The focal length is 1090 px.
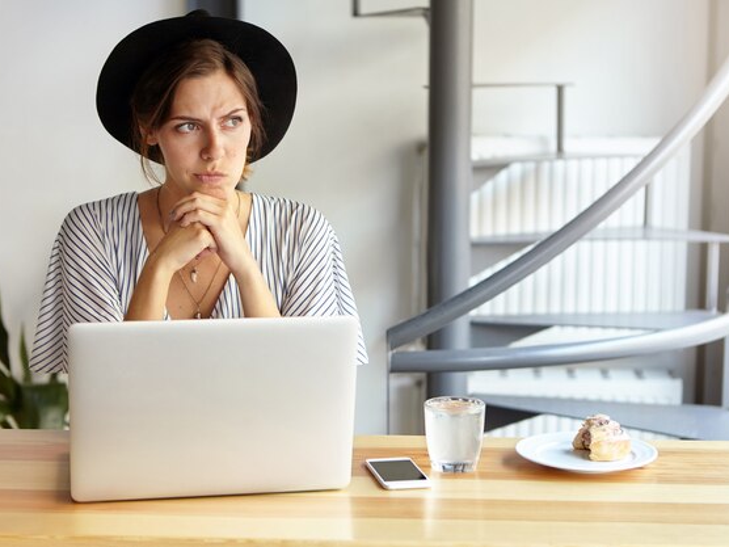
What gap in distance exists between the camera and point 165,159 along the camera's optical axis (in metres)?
1.94

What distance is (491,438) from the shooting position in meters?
1.70

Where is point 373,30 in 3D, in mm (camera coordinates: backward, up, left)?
(-4156, 927, -33)

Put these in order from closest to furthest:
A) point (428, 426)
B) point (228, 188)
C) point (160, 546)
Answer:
point (160, 546)
point (428, 426)
point (228, 188)

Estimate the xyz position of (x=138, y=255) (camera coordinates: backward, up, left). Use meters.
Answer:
(-2.02, 0.03, 0.42)

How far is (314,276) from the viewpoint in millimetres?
2031

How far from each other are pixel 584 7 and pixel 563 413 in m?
1.57

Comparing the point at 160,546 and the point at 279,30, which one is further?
the point at 279,30

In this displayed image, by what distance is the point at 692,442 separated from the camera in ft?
5.49

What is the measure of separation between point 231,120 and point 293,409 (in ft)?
2.39

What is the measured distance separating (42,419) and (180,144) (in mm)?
2062

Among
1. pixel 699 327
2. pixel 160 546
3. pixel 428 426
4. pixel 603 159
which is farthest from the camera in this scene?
pixel 603 159

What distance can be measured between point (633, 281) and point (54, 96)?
227cm

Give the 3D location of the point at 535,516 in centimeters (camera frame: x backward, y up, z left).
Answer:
(-130, -29, -21)

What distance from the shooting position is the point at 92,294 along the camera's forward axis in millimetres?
1906

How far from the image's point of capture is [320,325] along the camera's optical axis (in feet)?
4.46

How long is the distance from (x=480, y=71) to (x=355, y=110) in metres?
0.50

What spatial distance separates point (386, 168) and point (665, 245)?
1.09 meters

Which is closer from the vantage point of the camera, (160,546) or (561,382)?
(160,546)

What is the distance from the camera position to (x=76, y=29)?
13.4 feet

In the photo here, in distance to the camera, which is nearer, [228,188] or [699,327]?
[228,188]

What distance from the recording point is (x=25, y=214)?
4101 mm

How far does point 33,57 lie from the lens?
406cm
